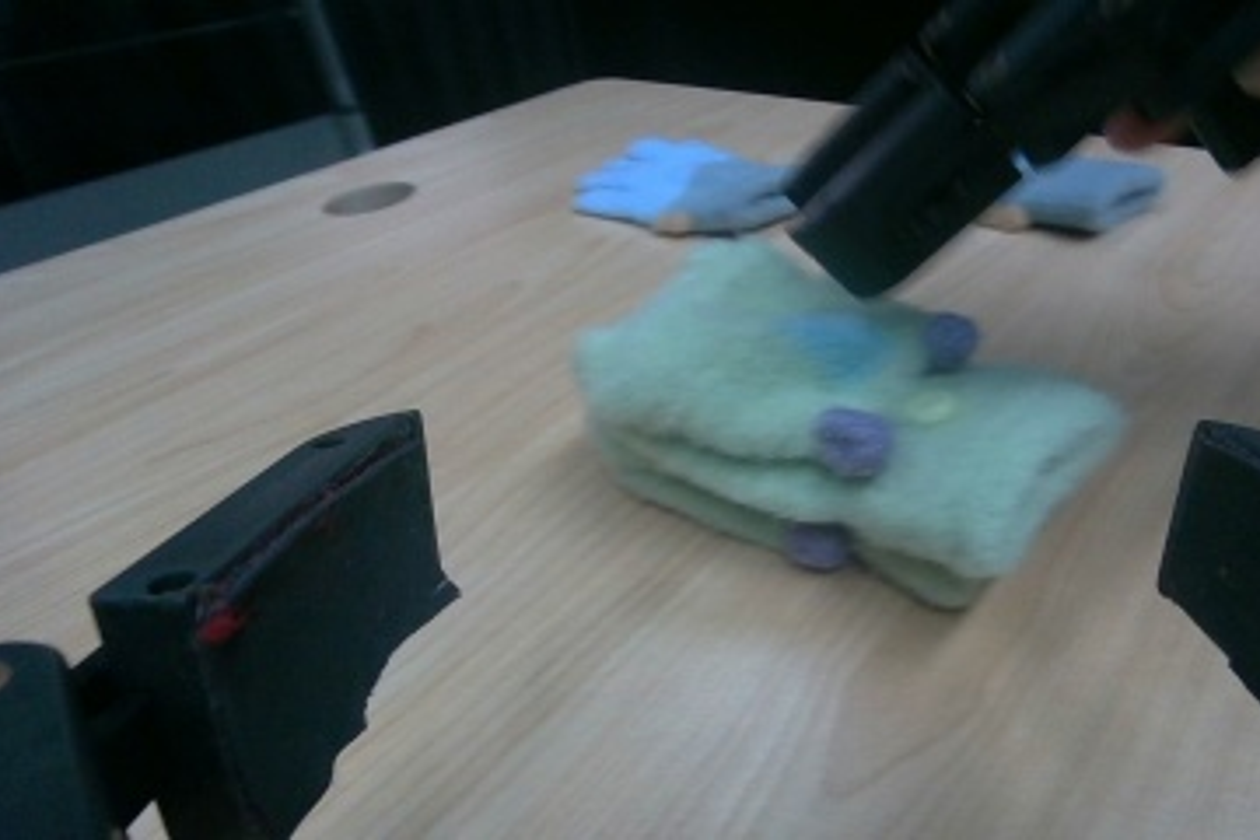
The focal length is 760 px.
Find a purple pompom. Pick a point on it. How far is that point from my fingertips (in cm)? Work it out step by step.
Where the fingertips would meet: at (792, 471), depth ≈ 11.4 cm
Purple pompom: at (855, 432), depth ≈ 15.0 cm
Forward = object depth − fingertip depth = 15.0 − 11.4 = 3.6 cm
Right of the fingertips ≈ 1.6 cm
Down from the fingertips ≈ -0.5 cm
Total distance = √(forward² + right² + down²) = √(3.6² + 1.6² + (-0.5)²) = 4.0 cm
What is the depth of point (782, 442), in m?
0.160
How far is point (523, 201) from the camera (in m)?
0.393
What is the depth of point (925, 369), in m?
0.169
